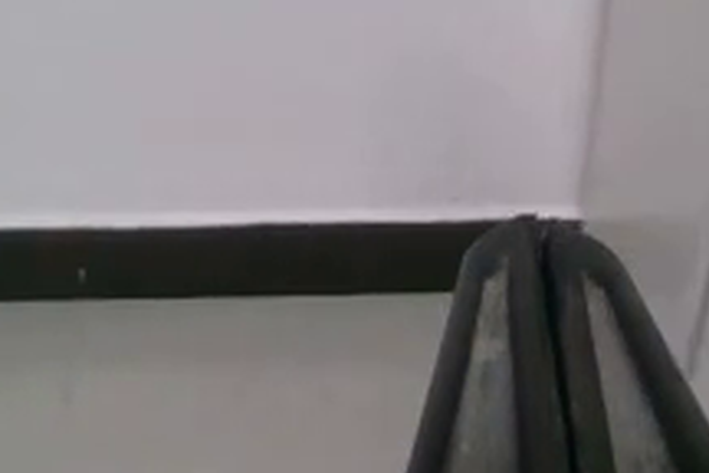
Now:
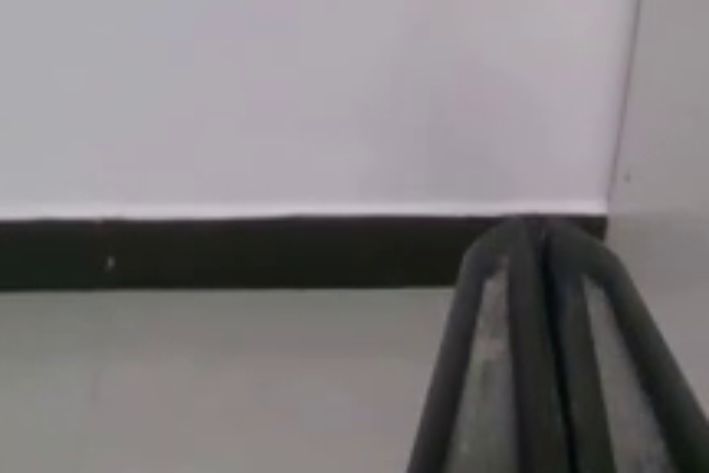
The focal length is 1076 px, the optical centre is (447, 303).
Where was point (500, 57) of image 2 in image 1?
[470, 63]
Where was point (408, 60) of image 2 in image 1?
[377, 67]
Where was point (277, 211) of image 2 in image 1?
[248, 220]
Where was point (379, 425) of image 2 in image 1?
[352, 434]
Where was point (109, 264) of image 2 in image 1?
[80, 274]
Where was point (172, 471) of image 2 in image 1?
out of view
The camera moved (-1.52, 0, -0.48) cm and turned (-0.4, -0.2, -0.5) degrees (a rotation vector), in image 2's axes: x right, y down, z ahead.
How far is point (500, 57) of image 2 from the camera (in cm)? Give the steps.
Same point in image 1: (470, 63)
Lens distortion: small
Without the rotation = (470, 63) rotated by (0.4, 0.2, 0.5) degrees = (476, 55)
Shift in x = 476 - 500 = -24 px
Pixels from centre = 476 - 447 = 29 px
Depth = (focal length * move right - pixels from centre * move ahead) / shift = (1076 * (-1.52) - 29 * (-0.48)) / (-24) = (-1635.52 - (-13.92)) / (-24) = -1621.6 / (-24) = 67.6 cm
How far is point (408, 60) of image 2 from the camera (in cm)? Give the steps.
Same point in image 1: (377, 67)
Lens distortion: small
Without the rotation = (377, 67) rotated by (0.4, 0.2, 0.5) degrees = (383, 59)
Shift in x = 383 - 408 = -25 px
Pixels from centre = 383 - 447 = -64 px
Depth = (focal length * move right - pixels from centre * move ahead) / shift = (1076 * (-1.52) - (-64) * (-0.48)) / (-25) = (-1635.52 - 30.72) / (-25) = -1666.24 / (-25) = 66.6 cm
